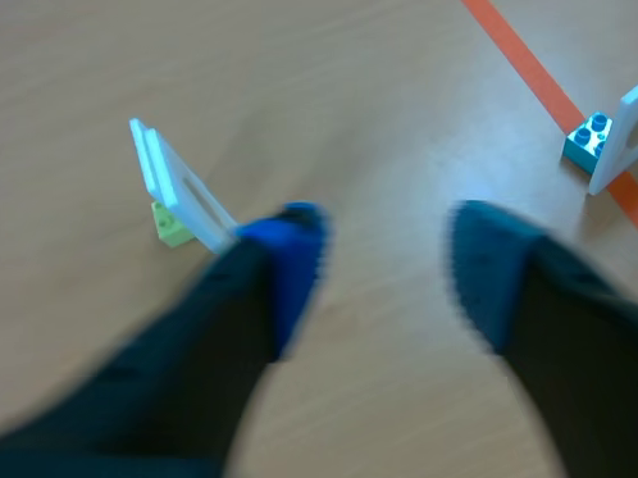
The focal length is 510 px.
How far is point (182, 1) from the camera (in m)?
0.481
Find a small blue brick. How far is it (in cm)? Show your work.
Pixel: (583, 144)
Edge pixels: (576, 162), (596, 112)
Span in the image = sqrt((596 - 576)^2 + (162 - 112)^2) = 54 px
Physical span ≈ 3.5 cm
Depth = focal length * physical span / span in the image = 510 * 3.5 / 54 = 33.1 cm
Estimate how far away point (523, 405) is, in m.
0.285
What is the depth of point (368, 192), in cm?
36.0
